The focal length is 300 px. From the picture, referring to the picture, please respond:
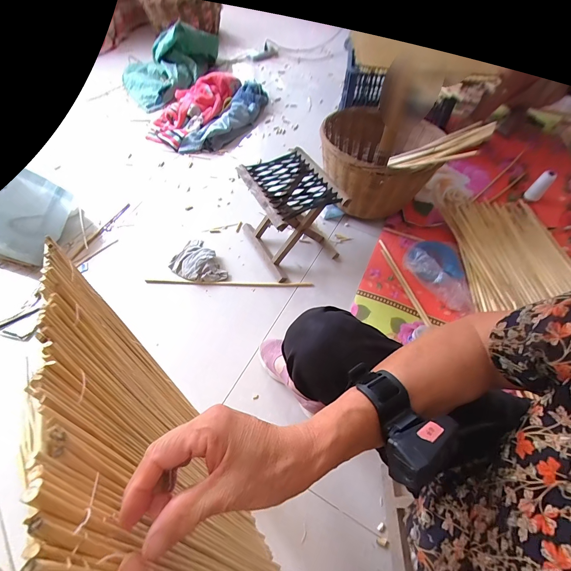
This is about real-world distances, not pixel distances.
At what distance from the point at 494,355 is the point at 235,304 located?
710mm

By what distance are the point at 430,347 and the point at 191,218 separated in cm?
97.9

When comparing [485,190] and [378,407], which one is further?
[485,190]

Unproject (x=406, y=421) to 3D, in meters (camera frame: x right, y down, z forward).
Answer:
(0.104, 0.118, 0.256)

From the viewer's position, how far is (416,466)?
21.7 centimetres

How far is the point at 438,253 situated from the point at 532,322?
0.822 m

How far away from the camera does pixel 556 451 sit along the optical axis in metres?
0.216

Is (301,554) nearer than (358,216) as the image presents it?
Yes

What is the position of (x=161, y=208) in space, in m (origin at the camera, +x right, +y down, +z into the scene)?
(-0.458, -0.287, 1.095)

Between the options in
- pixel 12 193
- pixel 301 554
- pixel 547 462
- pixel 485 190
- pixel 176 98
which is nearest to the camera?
pixel 547 462

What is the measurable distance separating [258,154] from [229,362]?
0.972 meters

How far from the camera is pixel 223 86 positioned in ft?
4.284

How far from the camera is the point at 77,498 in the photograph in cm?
18.4

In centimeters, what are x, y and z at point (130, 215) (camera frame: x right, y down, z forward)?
(-55.8, -25.4, 106.5)

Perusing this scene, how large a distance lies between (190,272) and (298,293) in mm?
346

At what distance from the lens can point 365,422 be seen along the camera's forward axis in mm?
245

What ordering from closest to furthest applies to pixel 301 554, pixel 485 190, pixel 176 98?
1. pixel 301 554
2. pixel 485 190
3. pixel 176 98

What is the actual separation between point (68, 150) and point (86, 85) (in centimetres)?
56.1

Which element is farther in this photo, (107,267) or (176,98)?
(176,98)

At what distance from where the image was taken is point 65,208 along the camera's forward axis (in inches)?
38.70

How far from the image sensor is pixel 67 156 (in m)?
1.211

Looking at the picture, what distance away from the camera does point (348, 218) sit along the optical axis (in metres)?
1.105

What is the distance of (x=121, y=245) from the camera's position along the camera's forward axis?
1.009m
